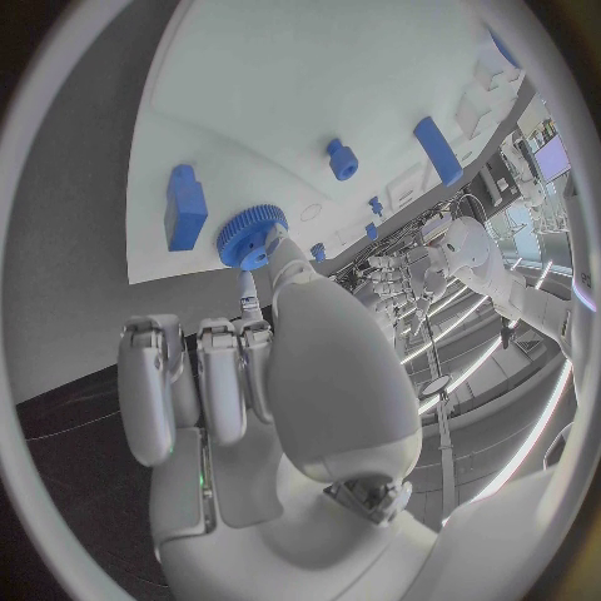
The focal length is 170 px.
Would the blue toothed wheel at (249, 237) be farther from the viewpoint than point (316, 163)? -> yep
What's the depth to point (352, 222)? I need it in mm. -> Somewhere near 233mm.
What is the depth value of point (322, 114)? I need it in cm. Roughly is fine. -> I'd say 5cm.
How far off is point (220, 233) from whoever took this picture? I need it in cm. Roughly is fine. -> Depth: 11cm.
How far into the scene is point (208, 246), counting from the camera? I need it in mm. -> Maybe 119mm.
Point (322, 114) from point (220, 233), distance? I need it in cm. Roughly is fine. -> roughly 9cm
